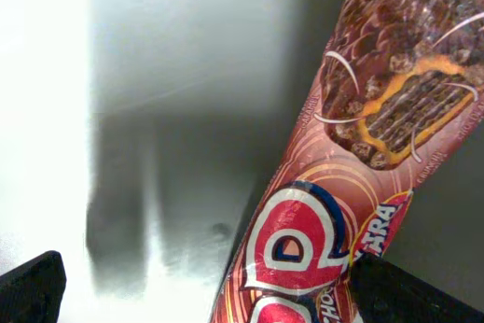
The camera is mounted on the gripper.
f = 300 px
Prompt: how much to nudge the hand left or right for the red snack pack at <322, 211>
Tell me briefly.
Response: That's 3.2 cm right.

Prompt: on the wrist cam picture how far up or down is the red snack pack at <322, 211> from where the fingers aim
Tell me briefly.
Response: That's 2.5 cm up, gripper frame.

